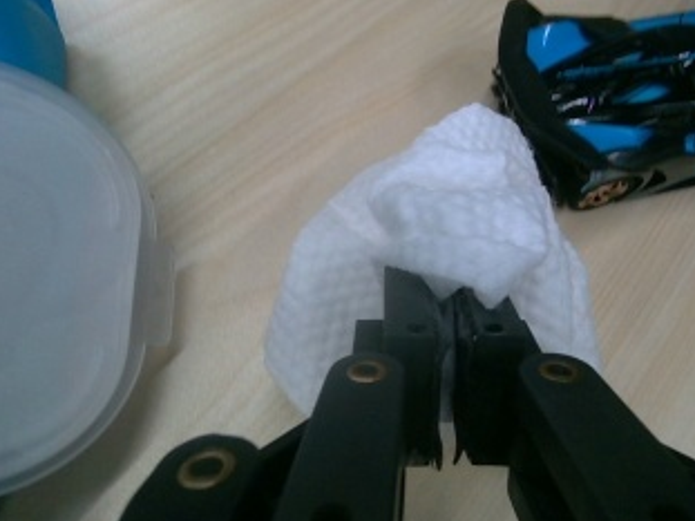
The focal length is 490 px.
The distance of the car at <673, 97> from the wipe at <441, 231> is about 12.1 centimetres.
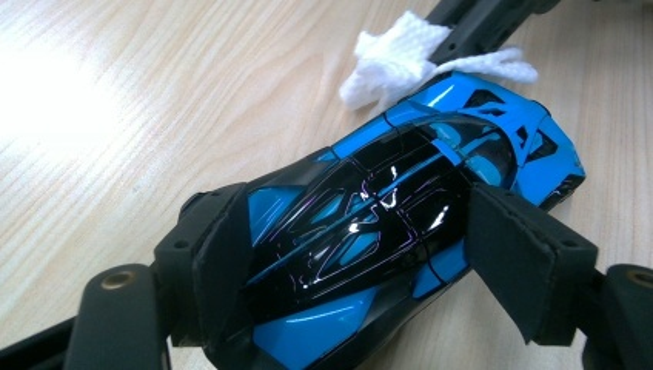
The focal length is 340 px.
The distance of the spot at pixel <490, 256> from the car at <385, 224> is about 2.6 centimetres.
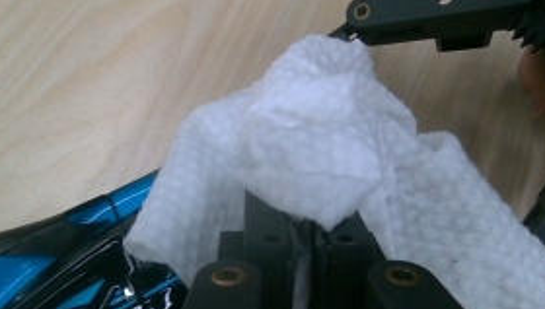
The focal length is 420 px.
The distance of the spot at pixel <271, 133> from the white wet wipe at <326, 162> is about 1.2 centimetres.
